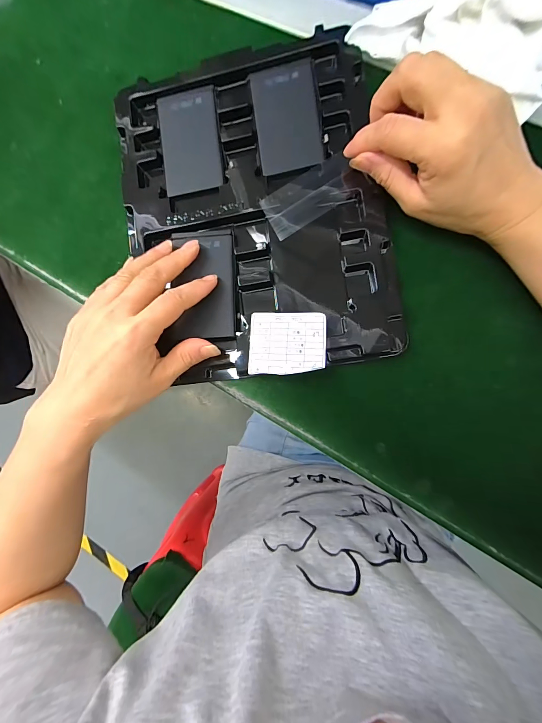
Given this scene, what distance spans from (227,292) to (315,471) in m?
0.256

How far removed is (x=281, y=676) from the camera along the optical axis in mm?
171

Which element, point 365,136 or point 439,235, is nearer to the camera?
point 365,136

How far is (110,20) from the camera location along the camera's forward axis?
30.0cm

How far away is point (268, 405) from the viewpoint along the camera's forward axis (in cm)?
25.5

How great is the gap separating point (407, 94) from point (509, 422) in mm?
235

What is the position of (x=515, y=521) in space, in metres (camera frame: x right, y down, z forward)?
(0.180, 0.118, 0.225)

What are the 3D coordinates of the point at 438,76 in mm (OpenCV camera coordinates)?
(97, -165, 176)

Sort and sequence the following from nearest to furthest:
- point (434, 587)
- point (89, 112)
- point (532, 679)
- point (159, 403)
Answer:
point (532, 679) < point (434, 587) < point (89, 112) < point (159, 403)

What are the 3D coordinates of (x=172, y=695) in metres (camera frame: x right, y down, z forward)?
(-0.051, 0.174, 0.159)

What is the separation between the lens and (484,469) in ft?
0.774

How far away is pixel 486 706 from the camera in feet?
0.500

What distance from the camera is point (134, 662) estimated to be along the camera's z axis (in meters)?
0.189

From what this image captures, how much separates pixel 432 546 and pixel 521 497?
77mm

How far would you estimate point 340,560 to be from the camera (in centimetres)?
22.2

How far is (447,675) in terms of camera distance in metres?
0.164

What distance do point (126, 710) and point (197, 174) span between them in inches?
14.28

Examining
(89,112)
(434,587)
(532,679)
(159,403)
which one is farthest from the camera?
(159,403)

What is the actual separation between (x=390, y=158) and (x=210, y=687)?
0.335 metres

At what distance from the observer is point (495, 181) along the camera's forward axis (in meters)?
0.189

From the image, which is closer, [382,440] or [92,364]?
[92,364]

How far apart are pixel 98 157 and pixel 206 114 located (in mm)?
115

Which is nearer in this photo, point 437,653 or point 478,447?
point 437,653
